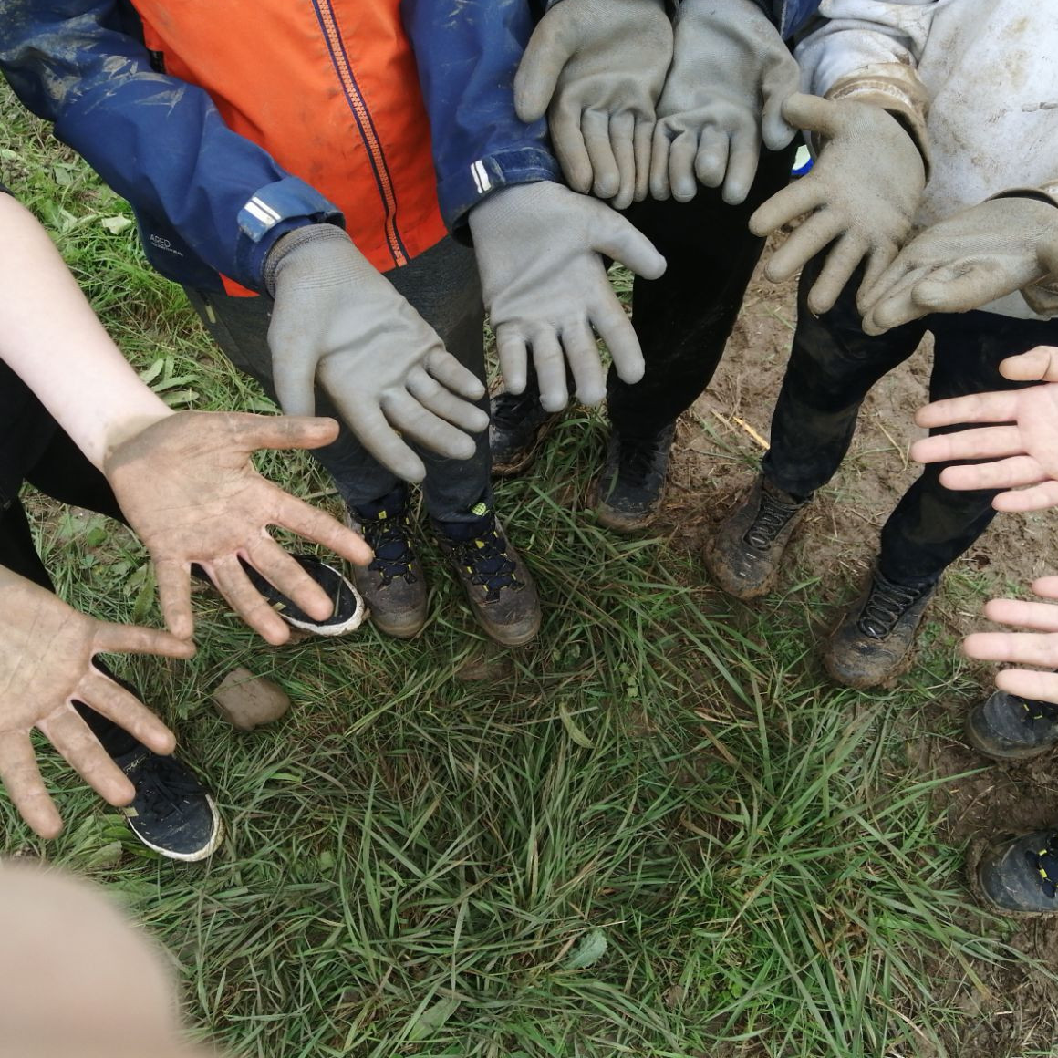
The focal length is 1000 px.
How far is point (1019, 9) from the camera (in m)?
0.68
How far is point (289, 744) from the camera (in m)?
1.08
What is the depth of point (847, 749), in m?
1.06
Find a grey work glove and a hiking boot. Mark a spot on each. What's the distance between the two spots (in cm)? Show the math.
Grey work glove: pixel (365, 354), depth: about 72.2 cm
Hiking boot: pixel (1032, 724), depth: about 102.2 cm
Offset in the image plane: about 71.3 cm
Depth offset = 102.2 - 72.2 = 30.0 cm
Distance = sqrt(offset in the image plane^2 + depth offset^2) = sqrt(71.3^2 + 30.0^2) = 77.4 cm
